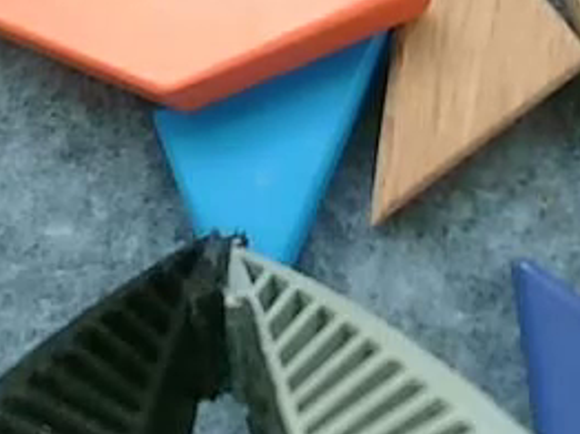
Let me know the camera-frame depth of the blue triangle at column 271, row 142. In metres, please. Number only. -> 0.123
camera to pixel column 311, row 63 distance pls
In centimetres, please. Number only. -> 12.2
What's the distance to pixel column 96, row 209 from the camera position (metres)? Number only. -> 0.136
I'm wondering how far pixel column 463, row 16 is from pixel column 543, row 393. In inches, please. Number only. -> 1.8
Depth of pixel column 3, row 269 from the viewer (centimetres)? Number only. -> 13.8
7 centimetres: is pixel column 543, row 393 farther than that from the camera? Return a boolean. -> true
